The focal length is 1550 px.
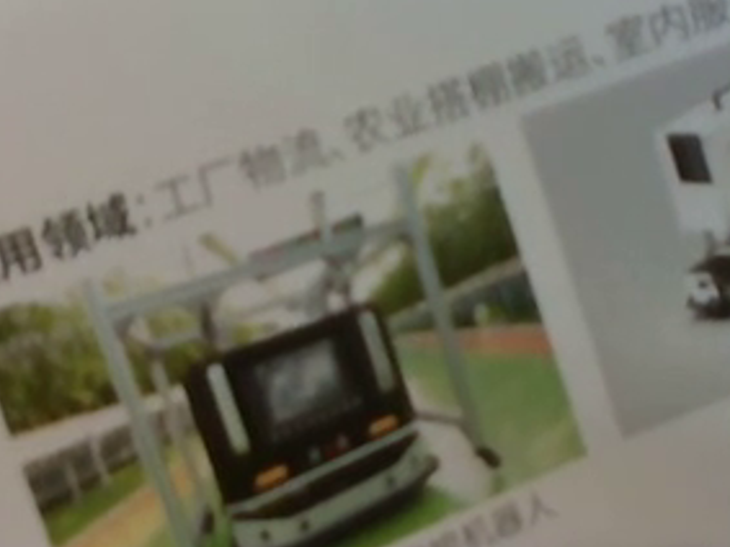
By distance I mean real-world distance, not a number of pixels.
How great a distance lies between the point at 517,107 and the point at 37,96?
0.035 metres

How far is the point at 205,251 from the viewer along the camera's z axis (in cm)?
11.0

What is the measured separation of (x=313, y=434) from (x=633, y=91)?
0.036 meters

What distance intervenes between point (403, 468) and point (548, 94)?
3.0 centimetres

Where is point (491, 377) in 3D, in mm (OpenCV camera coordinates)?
(9, 8, 115)

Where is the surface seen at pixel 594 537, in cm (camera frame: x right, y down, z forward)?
(1.7, 2.0, 11.6)

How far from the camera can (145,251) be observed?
10.9 cm

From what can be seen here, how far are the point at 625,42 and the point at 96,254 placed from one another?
1.69 inches

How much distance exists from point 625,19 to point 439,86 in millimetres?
16

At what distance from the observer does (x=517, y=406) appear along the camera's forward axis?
115 mm

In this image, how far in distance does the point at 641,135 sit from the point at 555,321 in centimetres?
1.6

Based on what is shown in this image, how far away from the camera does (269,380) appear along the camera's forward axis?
0.362ft

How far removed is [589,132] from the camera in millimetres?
117

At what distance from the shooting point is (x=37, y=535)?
4.18 inches

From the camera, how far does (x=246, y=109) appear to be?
11.1 centimetres

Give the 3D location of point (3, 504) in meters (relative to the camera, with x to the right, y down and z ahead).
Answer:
(-0.024, 0.016, 0.106)

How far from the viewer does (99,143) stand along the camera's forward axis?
108 mm

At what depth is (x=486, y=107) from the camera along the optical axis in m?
0.115
